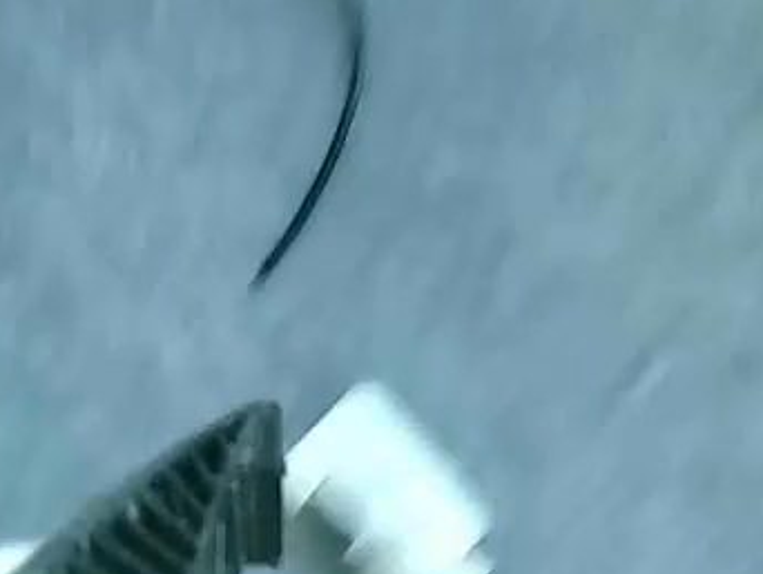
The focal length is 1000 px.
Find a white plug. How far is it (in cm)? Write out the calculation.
Position in the image: (382, 503)
Edge pixels: (344, 552), (448, 455)
Span in the image = sqrt((448 - 344)**2 + (552 - 455)**2) = 142 px
True span ~ 3.7 cm
Distance from the camera = focal length * true span / span in the image = 1000 * 3.7 / 142 = 26.1 cm
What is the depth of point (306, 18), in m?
0.271
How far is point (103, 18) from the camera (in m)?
0.288
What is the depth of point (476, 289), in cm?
25.7
